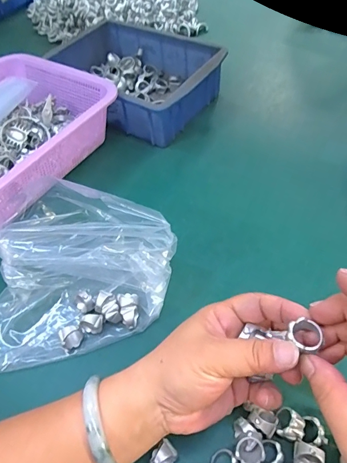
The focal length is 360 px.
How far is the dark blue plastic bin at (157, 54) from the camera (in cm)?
56.5
